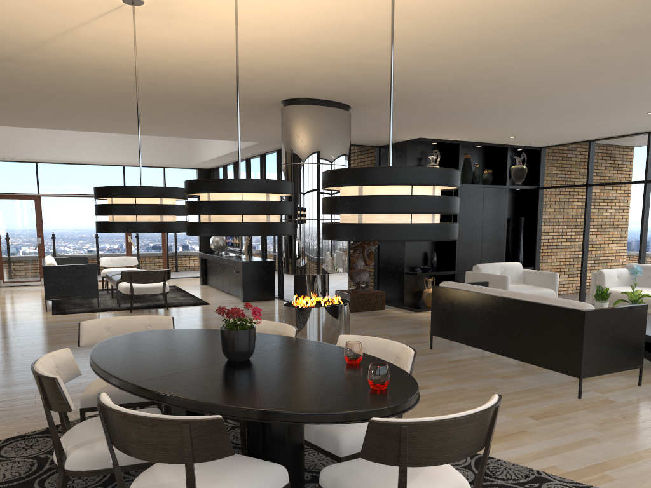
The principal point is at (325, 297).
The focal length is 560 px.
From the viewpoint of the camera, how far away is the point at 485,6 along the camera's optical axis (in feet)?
10.9

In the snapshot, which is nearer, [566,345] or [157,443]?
[157,443]

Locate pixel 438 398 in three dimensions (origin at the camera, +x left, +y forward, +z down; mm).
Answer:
(-956, 4726, 845)

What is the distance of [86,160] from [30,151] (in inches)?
42.9

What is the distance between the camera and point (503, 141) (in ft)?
29.8

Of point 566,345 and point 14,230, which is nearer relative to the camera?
point 566,345

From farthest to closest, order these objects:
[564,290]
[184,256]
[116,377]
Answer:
[184,256] > [564,290] > [116,377]

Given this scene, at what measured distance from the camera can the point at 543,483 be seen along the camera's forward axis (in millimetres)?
3165

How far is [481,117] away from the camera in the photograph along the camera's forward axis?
6.92 m

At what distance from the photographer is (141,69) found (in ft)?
15.4

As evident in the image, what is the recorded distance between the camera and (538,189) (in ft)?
32.5

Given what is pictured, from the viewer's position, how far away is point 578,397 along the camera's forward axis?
4.70 m

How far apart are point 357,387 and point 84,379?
3745 millimetres

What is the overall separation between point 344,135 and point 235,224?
3927mm

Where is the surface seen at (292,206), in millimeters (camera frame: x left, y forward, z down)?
(161, 2754, -450)

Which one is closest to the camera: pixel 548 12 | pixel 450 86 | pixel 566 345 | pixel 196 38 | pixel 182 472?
pixel 182 472

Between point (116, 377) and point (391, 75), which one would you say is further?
point (116, 377)

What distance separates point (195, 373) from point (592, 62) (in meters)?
4.00

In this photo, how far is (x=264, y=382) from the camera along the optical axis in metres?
2.52

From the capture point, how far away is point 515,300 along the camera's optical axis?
5.27 metres

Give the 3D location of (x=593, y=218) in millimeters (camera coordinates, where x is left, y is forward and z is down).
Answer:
(-4311, 9028, -1279)

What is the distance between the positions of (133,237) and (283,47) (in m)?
10.3

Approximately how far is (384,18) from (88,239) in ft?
42.9
